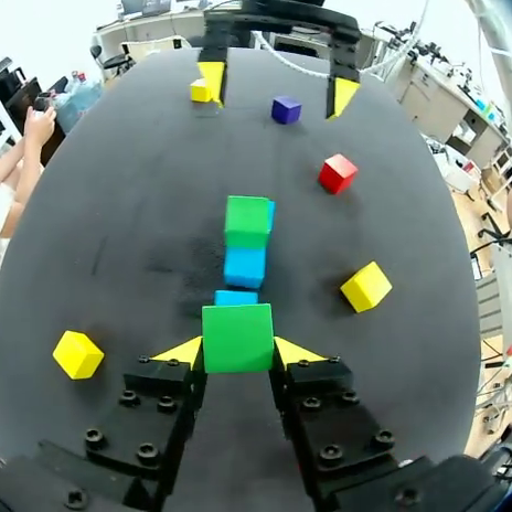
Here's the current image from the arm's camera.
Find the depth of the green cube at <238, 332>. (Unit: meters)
0.098 meters
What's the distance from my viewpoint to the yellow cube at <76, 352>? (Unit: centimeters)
14.4 centimeters
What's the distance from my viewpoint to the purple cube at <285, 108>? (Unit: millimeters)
276 millimeters
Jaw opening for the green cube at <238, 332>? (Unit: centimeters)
3.1 centimeters
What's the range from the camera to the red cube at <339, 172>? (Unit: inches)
8.8 inches
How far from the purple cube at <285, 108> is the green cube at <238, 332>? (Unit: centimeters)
30.3 centimeters
